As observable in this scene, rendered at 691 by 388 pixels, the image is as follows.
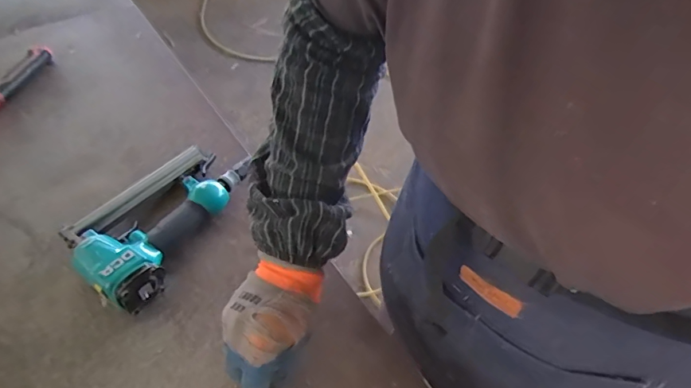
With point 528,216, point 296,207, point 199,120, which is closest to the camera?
point 528,216

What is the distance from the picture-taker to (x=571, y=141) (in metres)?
0.239

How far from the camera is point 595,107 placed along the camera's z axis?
21.8 cm

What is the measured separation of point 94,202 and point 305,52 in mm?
460

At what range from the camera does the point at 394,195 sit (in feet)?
5.439

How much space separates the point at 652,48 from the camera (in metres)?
0.190

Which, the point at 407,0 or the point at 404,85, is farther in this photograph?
the point at 404,85

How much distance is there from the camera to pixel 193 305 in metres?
0.538

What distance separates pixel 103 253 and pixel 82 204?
7.32 inches

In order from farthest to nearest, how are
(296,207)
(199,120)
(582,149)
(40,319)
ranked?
(199,120)
(40,319)
(296,207)
(582,149)

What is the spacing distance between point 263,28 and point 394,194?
1346 mm

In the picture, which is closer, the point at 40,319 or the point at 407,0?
the point at 407,0

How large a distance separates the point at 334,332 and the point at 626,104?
39.4 cm

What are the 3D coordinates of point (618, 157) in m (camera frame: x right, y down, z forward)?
(0.138, -0.018, 0.225)

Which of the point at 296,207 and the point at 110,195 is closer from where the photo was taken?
the point at 296,207

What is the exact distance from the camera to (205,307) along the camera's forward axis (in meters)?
0.539

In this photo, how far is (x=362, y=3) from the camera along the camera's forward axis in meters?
0.358

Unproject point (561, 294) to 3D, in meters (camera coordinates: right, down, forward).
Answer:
(0.169, 0.079, 0.347)

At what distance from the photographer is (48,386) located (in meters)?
0.473

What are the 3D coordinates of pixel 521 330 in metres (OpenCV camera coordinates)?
(0.160, 0.124, 0.404)

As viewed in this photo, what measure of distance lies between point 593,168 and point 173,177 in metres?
0.548

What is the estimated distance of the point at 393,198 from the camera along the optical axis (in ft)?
5.361

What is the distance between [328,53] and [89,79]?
527 millimetres
